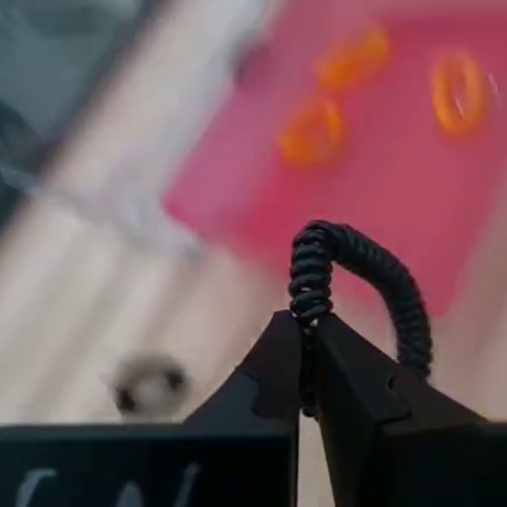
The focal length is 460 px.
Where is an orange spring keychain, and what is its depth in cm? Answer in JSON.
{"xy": [457, 76], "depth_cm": 30.7}
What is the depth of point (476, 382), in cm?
22.1
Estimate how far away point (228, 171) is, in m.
0.336
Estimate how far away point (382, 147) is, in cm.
31.1
